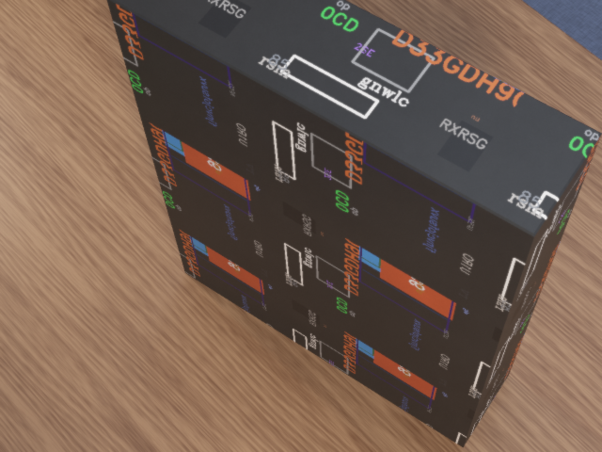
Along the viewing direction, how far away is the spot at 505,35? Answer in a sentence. The spot at 505,35 is at a depth of 789 mm.
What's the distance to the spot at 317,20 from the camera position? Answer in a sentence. Judging by eye, the spot at 317,20 is 463 mm from the camera.
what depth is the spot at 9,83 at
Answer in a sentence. The z-distance from the camera to the spot at 9,83 is 783 mm.
